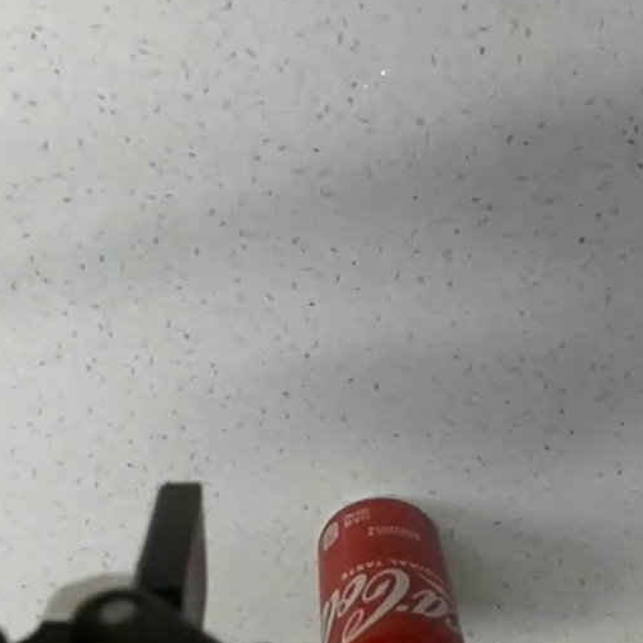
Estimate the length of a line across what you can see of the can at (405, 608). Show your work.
Physical size ≈ 5.4 cm
Opposite edges: (321, 628), (453, 597)
Size in the image = √((453 − 321)² + (628 − 597)²) = 136 px
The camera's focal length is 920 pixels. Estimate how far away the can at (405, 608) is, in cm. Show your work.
Depth = focal length × physical size / size in the image = 920 × 5.4 / 136 = 36.5 cm
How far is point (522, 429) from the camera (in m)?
0.407
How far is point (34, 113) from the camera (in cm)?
34.9
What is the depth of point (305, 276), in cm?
37.6
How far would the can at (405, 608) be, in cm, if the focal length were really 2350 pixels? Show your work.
Depth = focal length × physical size / size in the image = 2350 × 5.4 / 136 = 93.3 cm
